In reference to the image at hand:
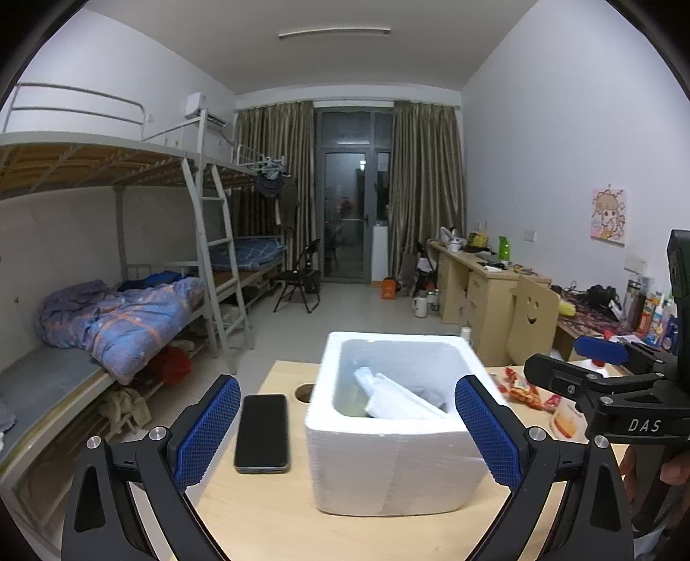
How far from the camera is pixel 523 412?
0.379 metres

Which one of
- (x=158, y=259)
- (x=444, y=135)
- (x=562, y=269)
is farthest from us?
(x=444, y=135)

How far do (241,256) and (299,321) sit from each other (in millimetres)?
1093

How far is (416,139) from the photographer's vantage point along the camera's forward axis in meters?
3.045

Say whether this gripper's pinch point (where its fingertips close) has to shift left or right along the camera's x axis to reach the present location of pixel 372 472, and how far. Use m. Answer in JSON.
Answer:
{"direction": "right", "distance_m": 0.022}

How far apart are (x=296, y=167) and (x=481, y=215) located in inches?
97.77

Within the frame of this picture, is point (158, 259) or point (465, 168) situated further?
point (465, 168)

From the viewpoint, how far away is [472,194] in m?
2.966

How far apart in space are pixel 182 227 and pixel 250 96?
2.379 m

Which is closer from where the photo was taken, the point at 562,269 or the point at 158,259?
the point at 562,269

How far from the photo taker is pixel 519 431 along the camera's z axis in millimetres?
67

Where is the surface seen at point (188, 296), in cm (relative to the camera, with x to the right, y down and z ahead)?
(-87.6, -2.1, 128.4)

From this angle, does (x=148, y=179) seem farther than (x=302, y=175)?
No

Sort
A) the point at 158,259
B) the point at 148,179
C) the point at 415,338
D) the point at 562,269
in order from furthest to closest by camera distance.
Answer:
the point at 158,259
the point at 148,179
the point at 562,269
the point at 415,338

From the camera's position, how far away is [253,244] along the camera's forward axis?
3.197 metres

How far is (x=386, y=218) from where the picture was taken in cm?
360.5

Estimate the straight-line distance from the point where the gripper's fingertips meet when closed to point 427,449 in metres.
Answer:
0.117

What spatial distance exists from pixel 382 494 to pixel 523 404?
1.182ft

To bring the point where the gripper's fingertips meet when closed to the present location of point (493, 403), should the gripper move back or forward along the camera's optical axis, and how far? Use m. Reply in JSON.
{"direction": "back", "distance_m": 0.047}

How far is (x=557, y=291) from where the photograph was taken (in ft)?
3.698

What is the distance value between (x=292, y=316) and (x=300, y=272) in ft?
1.763

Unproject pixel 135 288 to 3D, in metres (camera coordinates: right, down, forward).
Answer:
(-1.607, -0.095, 1.551)

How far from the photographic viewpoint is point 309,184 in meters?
3.354

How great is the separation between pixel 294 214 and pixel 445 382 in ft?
11.358

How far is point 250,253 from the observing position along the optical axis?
9.758 ft

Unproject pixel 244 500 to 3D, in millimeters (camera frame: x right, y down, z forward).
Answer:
(-125, 244, 238)

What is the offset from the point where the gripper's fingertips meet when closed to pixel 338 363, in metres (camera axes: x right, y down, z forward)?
(-0.008, 0.031, 0.142)
